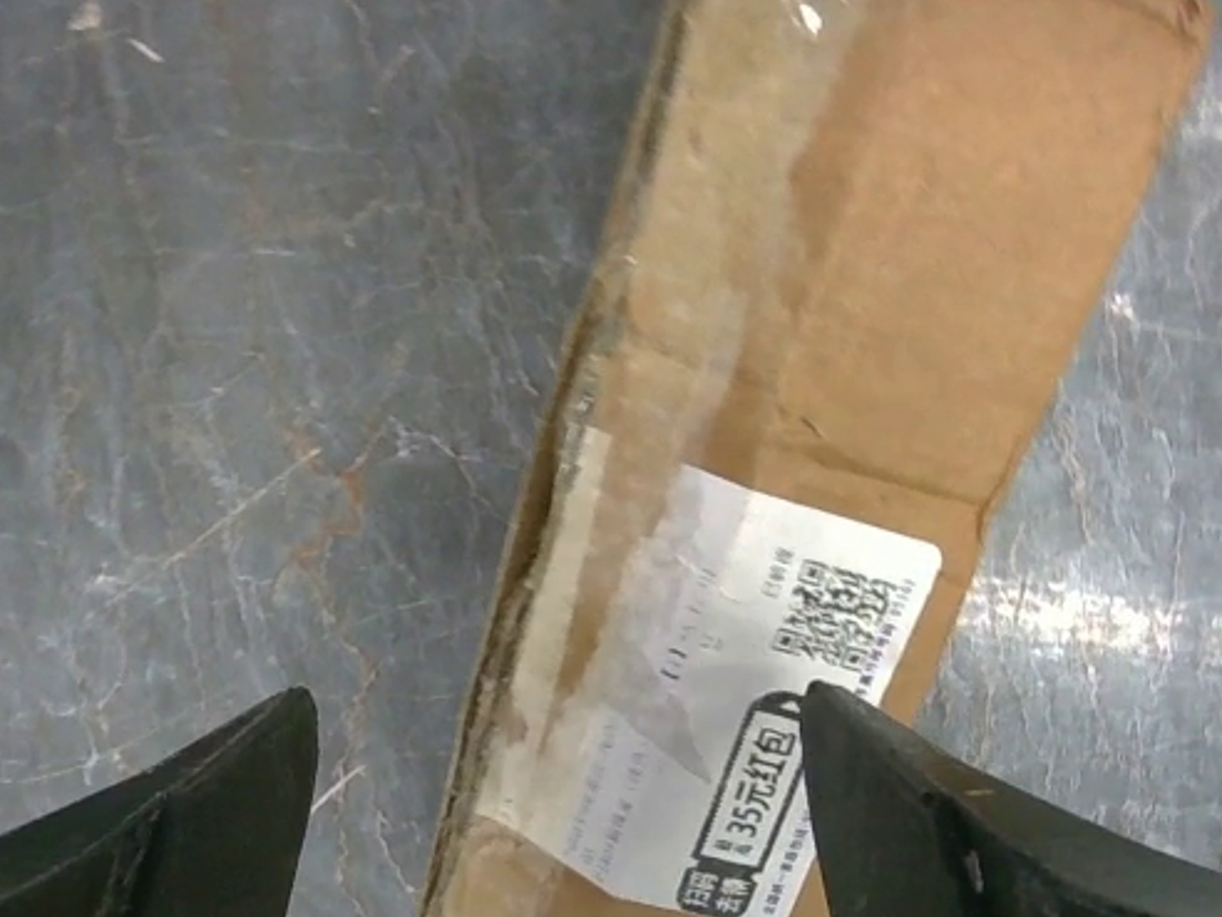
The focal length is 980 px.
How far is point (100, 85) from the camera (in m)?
0.238
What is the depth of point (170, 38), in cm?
23.1
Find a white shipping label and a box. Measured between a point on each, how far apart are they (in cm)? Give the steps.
White shipping label: pixel (756, 597), depth ≈ 15.5 cm
Box: pixel (882, 187), depth ≈ 13.7 cm
Gap across the image ≈ 6.0 cm
Depth gap = 15.5 - 13.7 = 1.8 cm
Straight-line distance = sqrt(gap across the image^2 + depth gap^2) = sqrt(6.0^2 + 1.8^2) = 6.3 cm
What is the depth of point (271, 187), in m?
0.236
